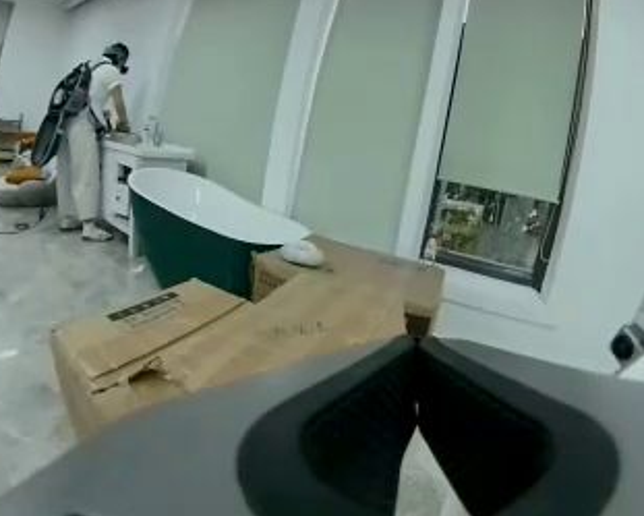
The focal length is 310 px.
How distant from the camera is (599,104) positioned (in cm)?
100.0

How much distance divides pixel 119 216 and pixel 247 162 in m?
1.12

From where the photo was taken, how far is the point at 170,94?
2.71 metres

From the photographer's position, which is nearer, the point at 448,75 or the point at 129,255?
the point at 448,75

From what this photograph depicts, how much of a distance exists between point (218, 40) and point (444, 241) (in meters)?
2.46

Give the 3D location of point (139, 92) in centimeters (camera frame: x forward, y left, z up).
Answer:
(279.6, 191.4, 152.9)

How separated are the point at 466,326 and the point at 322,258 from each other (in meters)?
0.87

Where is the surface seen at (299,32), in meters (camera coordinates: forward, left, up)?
(1.763, 0.225, 1.459)

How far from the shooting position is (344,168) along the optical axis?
1.92 m

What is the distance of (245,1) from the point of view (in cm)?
210.4

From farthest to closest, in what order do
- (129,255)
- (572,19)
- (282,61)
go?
(129,255)
(282,61)
(572,19)

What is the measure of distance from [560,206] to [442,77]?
1.00 metres

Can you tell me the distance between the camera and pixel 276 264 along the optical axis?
1.29 meters

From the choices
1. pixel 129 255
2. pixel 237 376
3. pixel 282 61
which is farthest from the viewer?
pixel 129 255

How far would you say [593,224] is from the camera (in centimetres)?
117.0

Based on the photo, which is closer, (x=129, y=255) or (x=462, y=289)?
(x=462, y=289)

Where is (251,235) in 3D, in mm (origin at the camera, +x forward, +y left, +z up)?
(1950, 428, 130)

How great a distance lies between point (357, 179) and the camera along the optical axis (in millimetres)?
1894

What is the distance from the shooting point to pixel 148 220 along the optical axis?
5.797 ft

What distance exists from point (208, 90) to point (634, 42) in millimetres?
3038

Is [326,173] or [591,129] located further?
[326,173]

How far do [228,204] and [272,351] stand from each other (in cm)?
170.3

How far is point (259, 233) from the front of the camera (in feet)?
6.36
